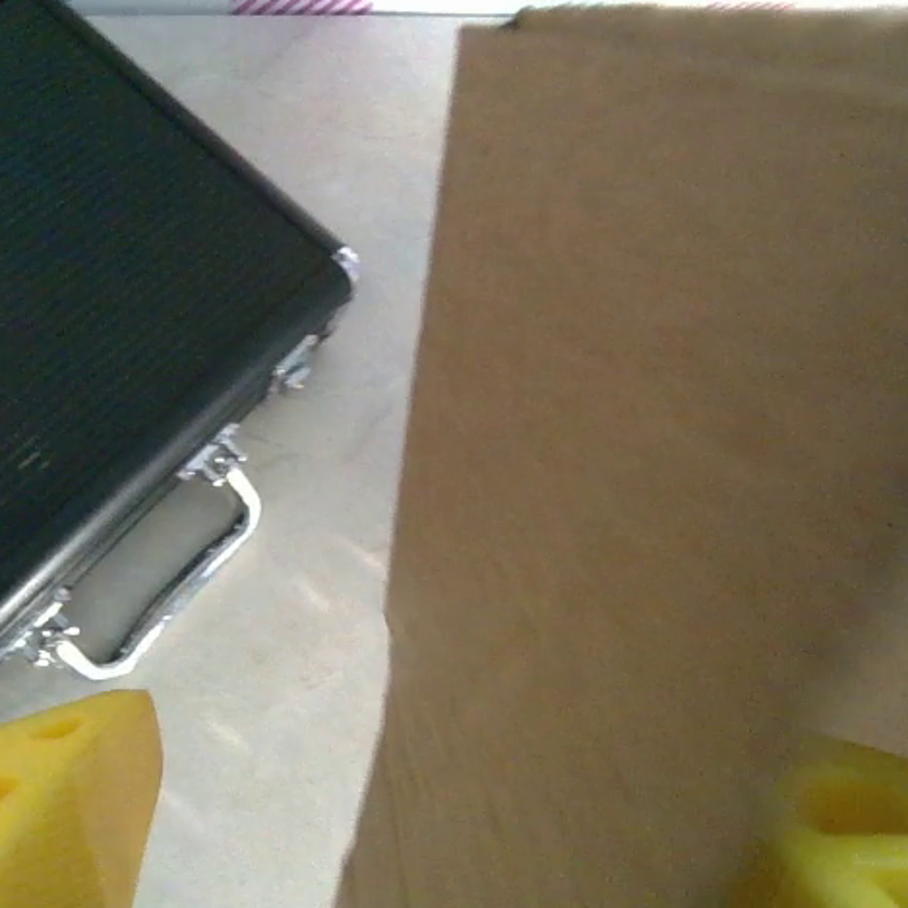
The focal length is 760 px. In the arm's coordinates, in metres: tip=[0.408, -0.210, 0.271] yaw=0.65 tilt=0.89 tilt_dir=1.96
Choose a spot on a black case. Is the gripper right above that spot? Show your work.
Black case: at (45, 287)
Going straight down, the gripper lands at: (210, 754)
Offset right in the picture ≈ -0.081 m
Offset up in the picture ≈ 0.162 m
Picture right, in the arm's axes = (cos(yaw), sin(yaw)) = (cos(0.65), sin(0.65)) = (0.796, 0.605)
Picture up, in the arm's axes = (-sin(yaw), cos(yaw)) = (-0.605, 0.796)
Move = offset right × picture right + offset up × picture up = -0.081 × (0.796, 0.605) + 0.162 × (-0.605, 0.796) = (-0.162, 0.080) m
Target = tip + move = (0.408, -0.210) + (-0.162, 0.080) = (0.246, -0.130) m
Distance to move = √((-0.162)² + 0.080²) = 0.181 m
Lined up (within 0.02 m)? 0.181 ≥ 0.02, so no
